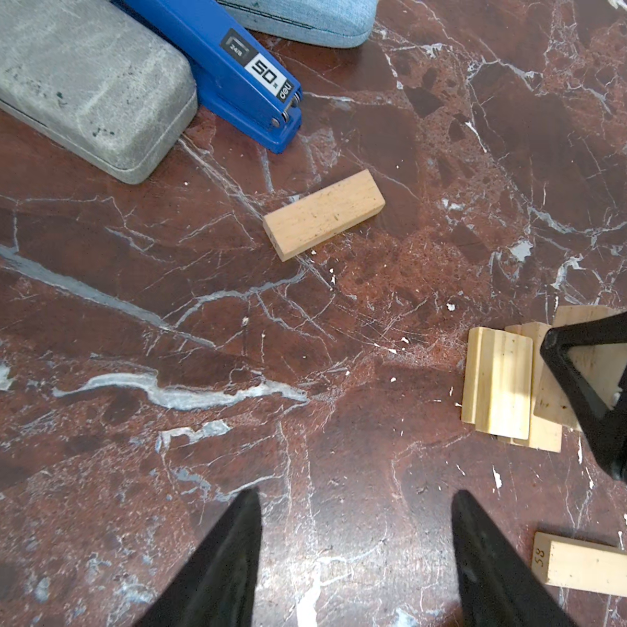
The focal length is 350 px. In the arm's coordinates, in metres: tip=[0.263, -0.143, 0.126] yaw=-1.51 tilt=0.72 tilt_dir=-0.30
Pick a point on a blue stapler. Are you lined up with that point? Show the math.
Blue stapler: pixel (236, 71)
Where the gripper would land if it went straight down: (296, 446)
Error right in the picture ≈ -0.044 m
Error up in the picture ≈ 0.187 m
Picture right, in the arm's axes = (cos(yaw), sin(yaw)) = (cos(-1.51), sin(-1.51)) = (0.061, -0.998)
Picture up, in the arm's axes = (-sin(yaw), cos(yaw)) = (0.998, 0.061)
Move = error right × picture right + error up × picture up = -0.044 × (0.061, -0.998) + 0.187 × (0.998, 0.061) = (0.184, 0.055) m
Goal = tip + move = (0.263, -0.143) + (0.184, 0.055) = (0.447, -0.088) m
Length of the move = √(0.184² + 0.055²) = 0.192 m
Lined up (within 0.02 m)? 0.192 ≥ 0.02, so no
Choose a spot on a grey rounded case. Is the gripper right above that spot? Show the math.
Grey rounded case: pixel (40, 75)
Where the gripper would land if it went straight down: (296, 446)
Error right in the picture ≈ -0.129 m
Error up in the picture ≈ 0.166 m
Picture right, in the arm's axes = (cos(yaw), sin(yaw)) = (cos(-1.51), sin(-1.51)) = (0.061, -0.998)
Picture up, in the arm's axes = (-sin(yaw), cos(yaw)) = (0.998, 0.061)
Move = error right × picture right + error up × picture up = -0.129 × (0.061, -0.998) + 0.166 × (0.998, 0.061) = (0.158, 0.139) m
Goal = tip + move = (0.263, -0.143) + (0.158, 0.139) = (0.421, -0.004) m
Length of the move = √(0.158² + 0.139²) = 0.210 m
Lined up (within 0.02 m)? 0.210 ≥ 0.02, so no
